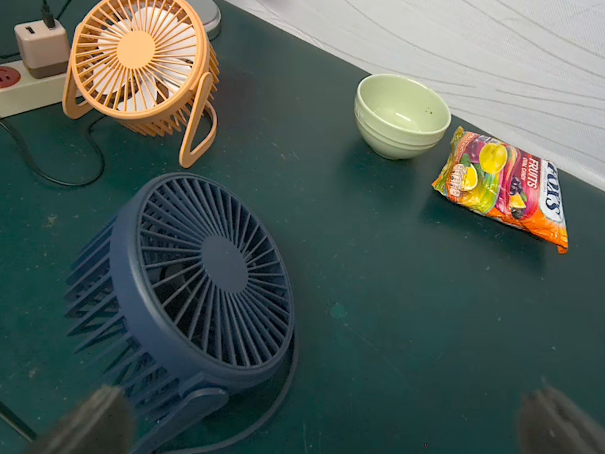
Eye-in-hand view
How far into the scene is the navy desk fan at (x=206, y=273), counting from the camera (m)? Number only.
0.243
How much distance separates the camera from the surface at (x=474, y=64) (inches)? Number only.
22.5
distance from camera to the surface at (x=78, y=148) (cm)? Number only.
42.6
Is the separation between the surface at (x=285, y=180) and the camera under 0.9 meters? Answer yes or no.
Yes
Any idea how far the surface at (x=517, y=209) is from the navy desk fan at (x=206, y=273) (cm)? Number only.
35.9
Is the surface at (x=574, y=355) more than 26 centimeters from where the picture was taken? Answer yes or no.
Yes
